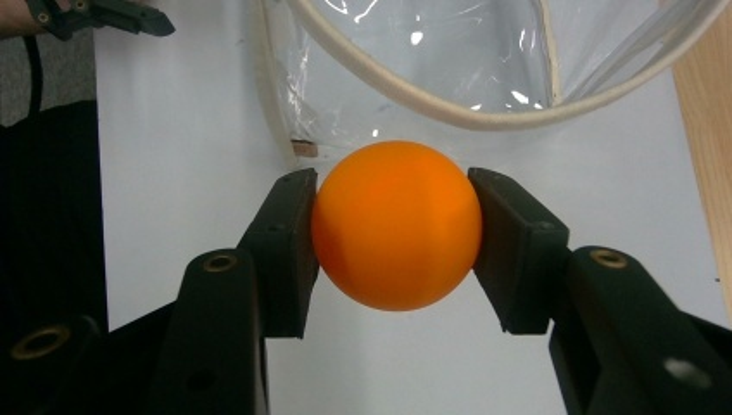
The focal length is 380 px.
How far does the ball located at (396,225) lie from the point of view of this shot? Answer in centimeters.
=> Looks like 8.6 cm.
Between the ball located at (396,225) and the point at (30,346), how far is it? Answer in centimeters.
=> It's about 6.7 cm.
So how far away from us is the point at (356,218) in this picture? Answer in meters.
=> That's 0.088 m.
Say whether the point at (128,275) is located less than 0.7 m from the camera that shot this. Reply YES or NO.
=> YES.
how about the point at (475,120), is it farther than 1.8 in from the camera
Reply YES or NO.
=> YES.
